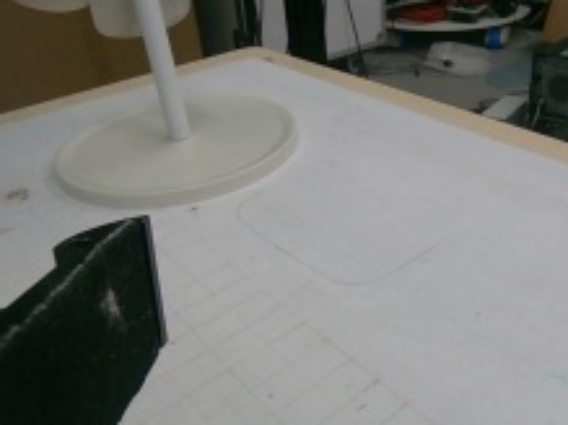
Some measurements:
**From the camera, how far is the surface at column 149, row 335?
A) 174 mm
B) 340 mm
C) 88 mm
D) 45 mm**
C)

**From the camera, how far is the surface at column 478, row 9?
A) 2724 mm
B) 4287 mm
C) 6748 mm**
A)

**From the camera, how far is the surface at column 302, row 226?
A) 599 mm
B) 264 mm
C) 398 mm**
C)

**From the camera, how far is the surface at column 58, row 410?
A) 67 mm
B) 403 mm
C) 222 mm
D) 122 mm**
A)

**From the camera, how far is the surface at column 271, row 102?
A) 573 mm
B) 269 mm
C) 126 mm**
A)

